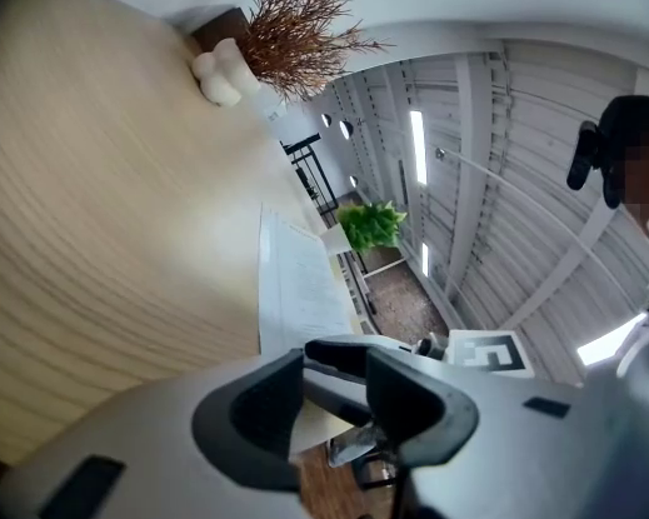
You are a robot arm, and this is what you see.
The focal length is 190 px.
1. closer to camera: the book at pixel (299, 287) or point (453, 98)? Return JSON.
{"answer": "book at pixel (299, 287)"}
2. What is the direct line distance between point (219, 342) and point (184, 297)? In centimeters, please. Return JSON.
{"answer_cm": 3.7}
3. In this picture, how far from the camera is point (249, 382)? In centimeters, please. Return JSON.
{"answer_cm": 6.7}
4. Depth to point (359, 290), please. In centimeters, please. Return JSON.
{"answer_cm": 182.6}
5. Point (219, 342): more than 7.9 centimetres from the lens or not? Return JSON.
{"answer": true}
6. Distance from camera to point (271, 178) minus distance to point (184, 297): what is it? In centimeters, please. Return JSON.
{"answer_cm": 30.5}
7. Range to point (505, 154)? In centimeters, please. Return JSON.
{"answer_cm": 146.8}
